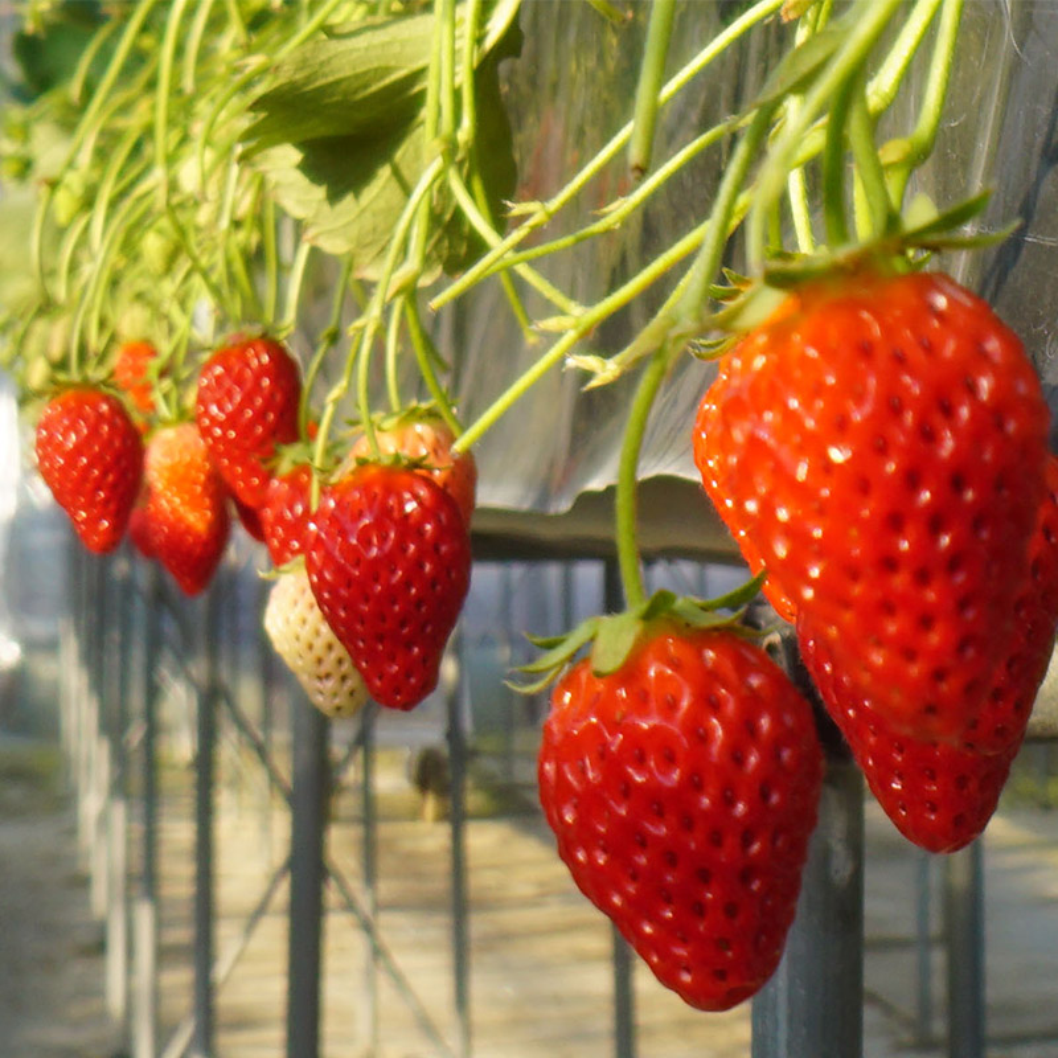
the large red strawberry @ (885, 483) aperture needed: 4 centimeters
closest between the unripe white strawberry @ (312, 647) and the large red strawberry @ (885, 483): The large red strawberry
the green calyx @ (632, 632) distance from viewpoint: 34 centimeters
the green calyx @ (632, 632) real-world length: 4 centimeters
